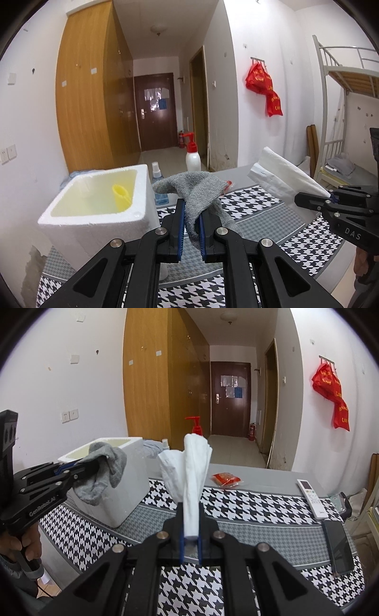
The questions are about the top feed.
- I'm checking: the limp grey knitted sock @ column 199, row 189 further than 0.7 feet from the camera?
- no
- Kindly provide the distance between pixel column 136, row 154 and the limp grey knitted sock @ column 199, row 189.
- Around 9.5 feet.
- 0.4 feet: is pixel column 99, row 210 farther than that from the camera?
- yes
